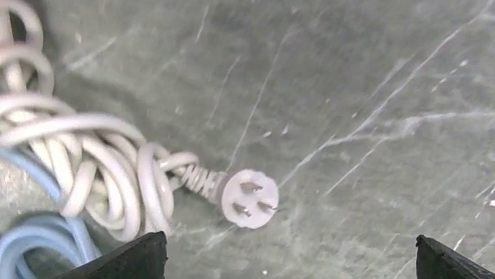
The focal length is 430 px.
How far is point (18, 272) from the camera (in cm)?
22.9
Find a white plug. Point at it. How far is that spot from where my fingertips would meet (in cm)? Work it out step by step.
Where the fingertips would meet: pixel (289, 243), depth ≈ 14.9 cm
White plug: pixel (250, 189), depth ≈ 24.0 cm
Forward = object depth - fingertip depth = 24.0 - 14.9 = 9.1 cm
Right of the fingertips ≈ -2.5 cm
Down from the fingertips ≈ -1.9 cm
Straight-line distance = √(forward² + right² + down²) = √(9.1² + (-2.5)² + (-1.9)²) = 9.6 cm
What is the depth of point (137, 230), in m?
0.221
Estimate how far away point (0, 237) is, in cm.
23.5
